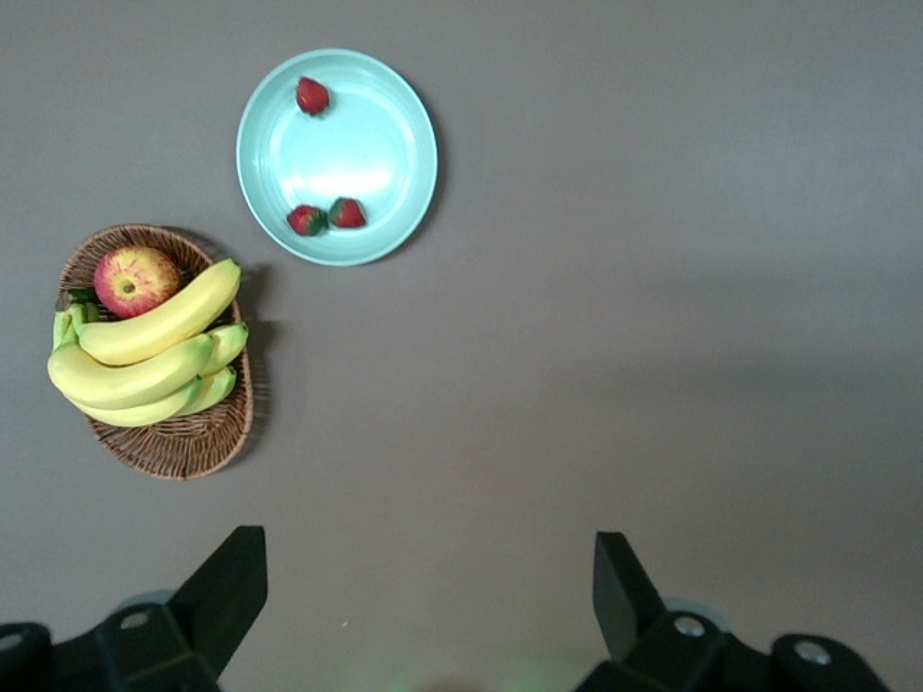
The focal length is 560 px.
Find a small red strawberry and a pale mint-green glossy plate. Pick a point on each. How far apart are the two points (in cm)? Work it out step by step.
Small red strawberry: pixel (306, 219), depth ≈ 54.6 cm
Pale mint-green glossy plate: pixel (367, 150), depth ≈ 54.9 cm
Gap in the image plane ≈ 9.1 cm
Depth gap = 54.9 − 54.6 = 0.3 cm
Distance = √(gap in the image plane² + depth gap²) = √(9.1² + 0.3²) = 9.1 cm
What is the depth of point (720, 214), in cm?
53.5
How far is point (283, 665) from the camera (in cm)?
70.3
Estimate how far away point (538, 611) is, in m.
0.649
